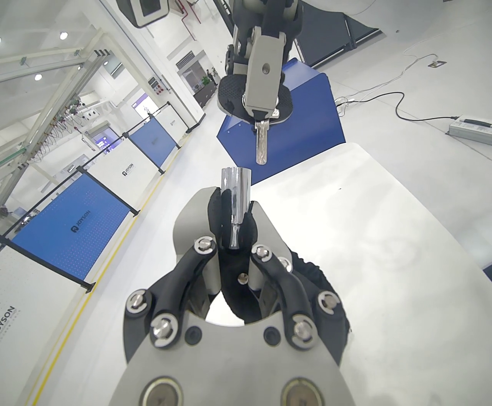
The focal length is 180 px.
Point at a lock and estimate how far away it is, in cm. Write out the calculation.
Location: (235, 200)
Edge pixels: (232, 248), (236, 167)
Apparent size = √((236 - 232)² + (248 - 167)²) = 81 px
Physical size ≈ 5.1 cm
Depth = focal length · physical size / apparent size = 180 · 5.1 / 81 = 11.3 cm
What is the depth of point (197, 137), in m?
5.061
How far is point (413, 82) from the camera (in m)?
1.542
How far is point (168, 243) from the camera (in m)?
2.041
